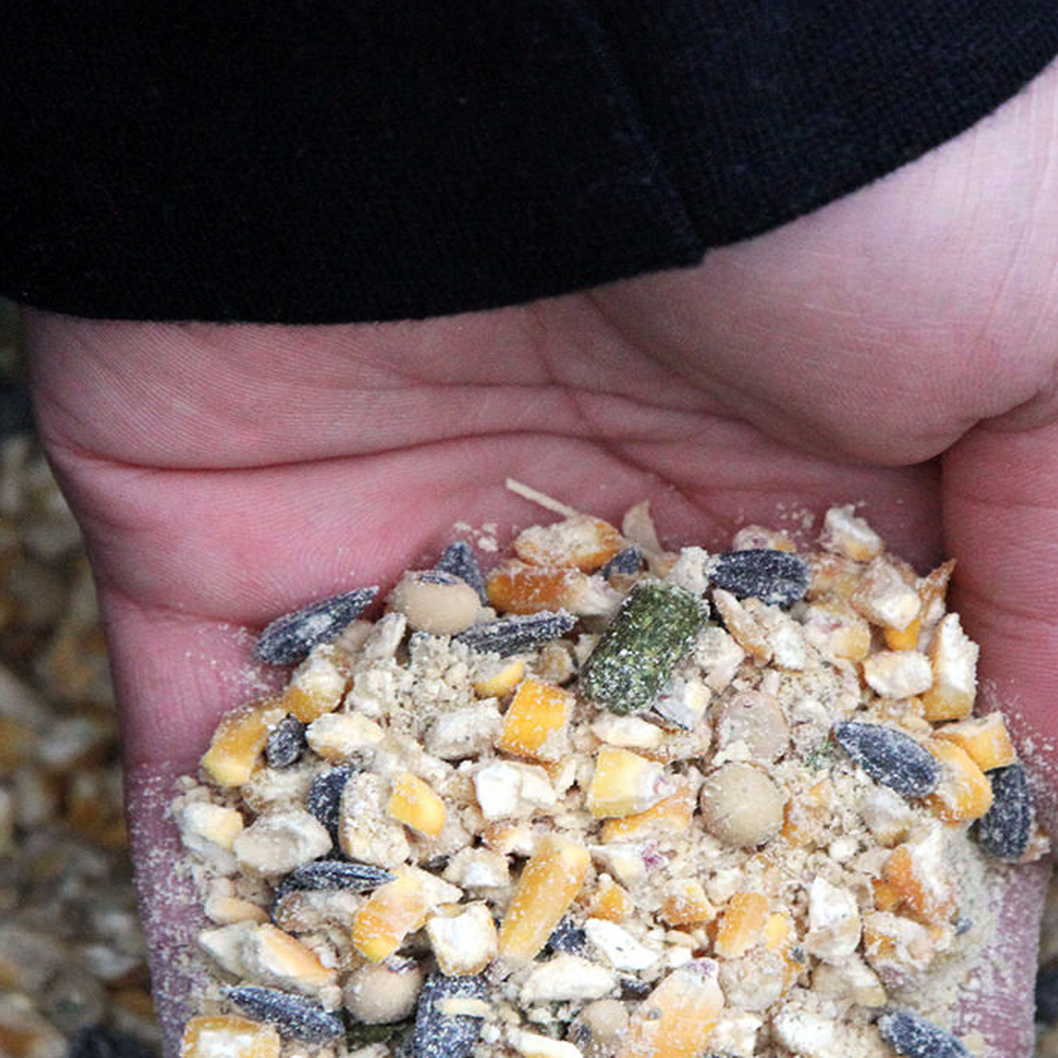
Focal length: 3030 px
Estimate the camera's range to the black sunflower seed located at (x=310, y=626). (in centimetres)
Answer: 25.5 centimetres
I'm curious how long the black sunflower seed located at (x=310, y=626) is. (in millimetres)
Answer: 12 millimetres
